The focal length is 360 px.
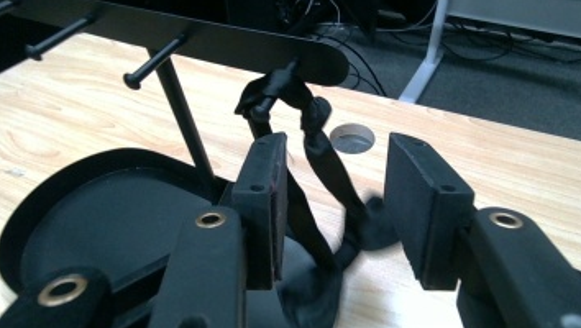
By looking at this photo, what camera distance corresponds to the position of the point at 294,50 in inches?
6.53

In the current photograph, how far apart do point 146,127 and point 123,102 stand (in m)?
0.072

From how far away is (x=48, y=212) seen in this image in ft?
1.159

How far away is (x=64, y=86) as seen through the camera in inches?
20.45

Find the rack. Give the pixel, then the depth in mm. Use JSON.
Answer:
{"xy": [164, 31], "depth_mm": 193}

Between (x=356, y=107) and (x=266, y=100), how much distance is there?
11.47 inches

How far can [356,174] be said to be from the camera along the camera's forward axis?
1.150 feet

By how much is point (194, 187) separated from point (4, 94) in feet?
1.224

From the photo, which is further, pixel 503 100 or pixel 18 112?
pixel 503 100

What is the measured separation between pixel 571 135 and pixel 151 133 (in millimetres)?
1394

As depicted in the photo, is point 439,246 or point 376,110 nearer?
point 439,246

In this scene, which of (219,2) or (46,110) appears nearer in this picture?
(46,110)

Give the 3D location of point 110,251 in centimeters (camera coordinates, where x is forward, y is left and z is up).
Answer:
(31.6, 15.4, -7.5)

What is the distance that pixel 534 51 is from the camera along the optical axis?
5.141 feet

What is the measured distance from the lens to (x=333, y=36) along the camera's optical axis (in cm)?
182.3

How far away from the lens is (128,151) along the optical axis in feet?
1.196

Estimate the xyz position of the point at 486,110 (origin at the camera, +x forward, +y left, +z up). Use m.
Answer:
(1.326, -0.756, 0.206)

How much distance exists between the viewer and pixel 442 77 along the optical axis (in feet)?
4.895
